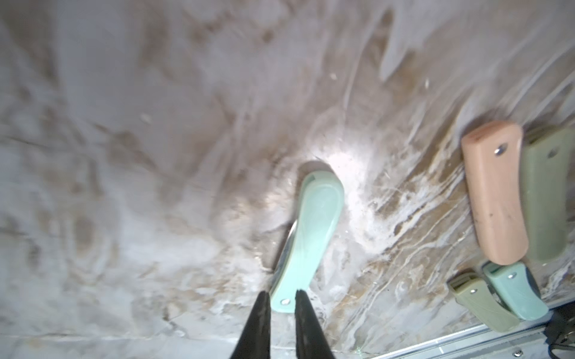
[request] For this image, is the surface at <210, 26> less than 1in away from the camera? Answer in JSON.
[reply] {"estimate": false}
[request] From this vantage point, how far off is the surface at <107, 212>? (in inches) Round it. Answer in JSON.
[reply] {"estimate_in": 4}
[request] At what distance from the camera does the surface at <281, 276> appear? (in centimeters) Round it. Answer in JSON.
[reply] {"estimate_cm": 12}
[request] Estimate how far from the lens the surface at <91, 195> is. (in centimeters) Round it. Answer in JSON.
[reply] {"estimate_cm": 9}
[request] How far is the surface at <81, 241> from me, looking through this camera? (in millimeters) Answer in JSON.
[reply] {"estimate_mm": 105}
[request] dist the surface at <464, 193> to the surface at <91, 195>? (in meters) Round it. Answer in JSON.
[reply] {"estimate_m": 0.19}
